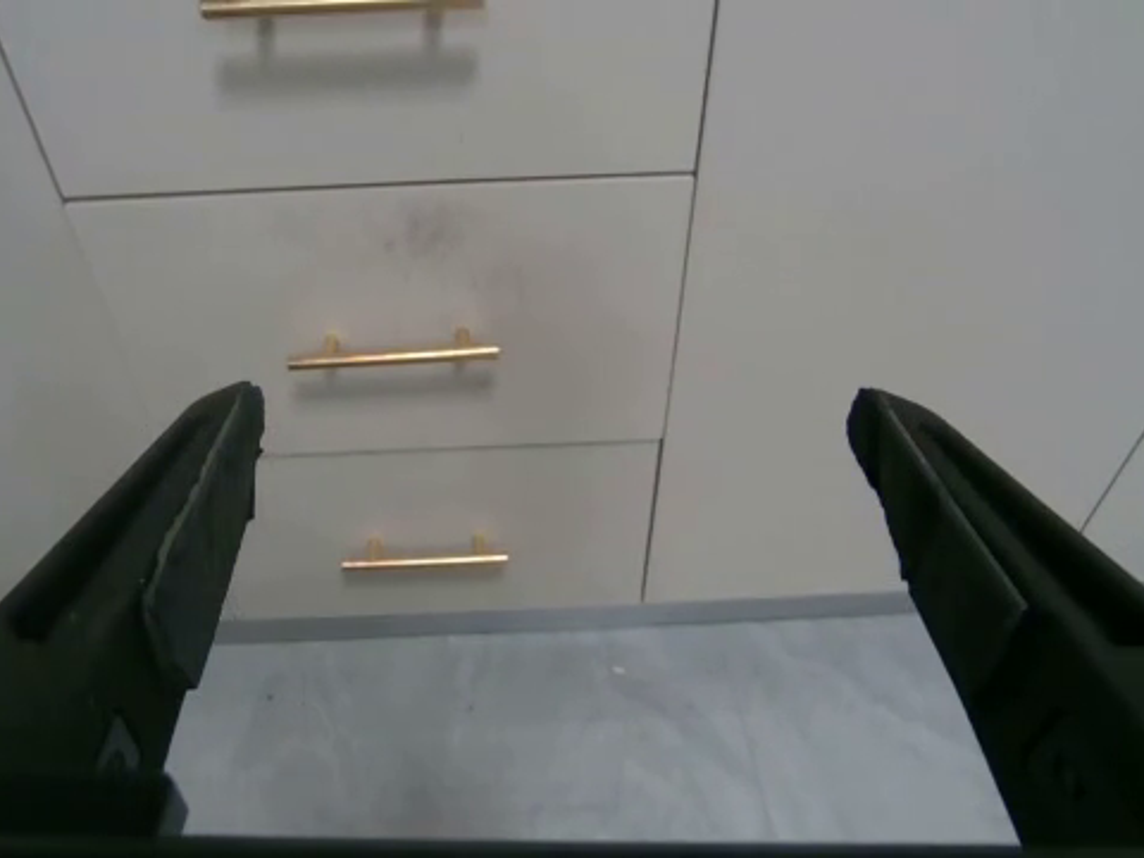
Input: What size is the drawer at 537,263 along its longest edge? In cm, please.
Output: Around 39.8 centimetres long.
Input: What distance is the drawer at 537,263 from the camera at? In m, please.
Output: Its depth is about 0.532 metres.
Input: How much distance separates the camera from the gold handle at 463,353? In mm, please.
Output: Depth: 559 millimetres.
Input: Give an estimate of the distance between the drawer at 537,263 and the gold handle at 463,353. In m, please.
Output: Just about 0.083 metres.
